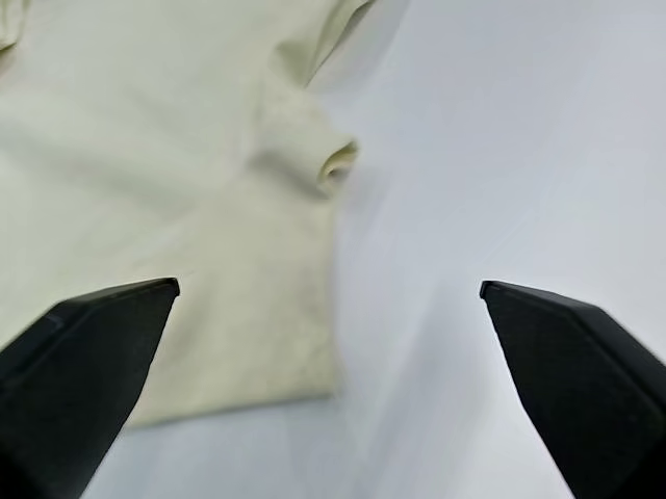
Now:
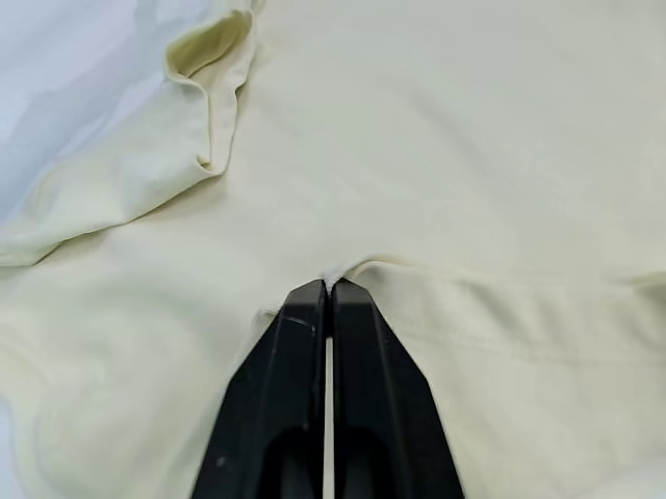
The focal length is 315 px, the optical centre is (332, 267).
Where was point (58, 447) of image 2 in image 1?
[19, 305]
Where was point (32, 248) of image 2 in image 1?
out of view
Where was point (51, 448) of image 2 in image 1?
[13, 309]
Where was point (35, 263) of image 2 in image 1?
out of view
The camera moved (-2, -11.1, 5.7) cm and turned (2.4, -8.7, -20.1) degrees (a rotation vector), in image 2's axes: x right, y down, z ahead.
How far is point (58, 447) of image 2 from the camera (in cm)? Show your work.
Same point in image 1: (19, 305)
Lens distortion: small
With the camera's turn undone = (19, 305) rotated by (-2.4, 8.7, 20.1) degrees = (105, 224)
Shift in y = 224 - 447 = -223 px
Pixels from centre = 224 - 267 = -43 px
Depth = (focal length * move down - pixels from centre * move ahead) / shift = (315 * (-11.1) - (-43) * 5.7) / (-223) = (-3496.5 - (-245.1)) / (-223) = -3251.4 / (-223) = 14.6 cm
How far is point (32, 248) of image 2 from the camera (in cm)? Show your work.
Same point in image 1: out of view, so can't triangulate
Estimated depth: about 19.1 cm
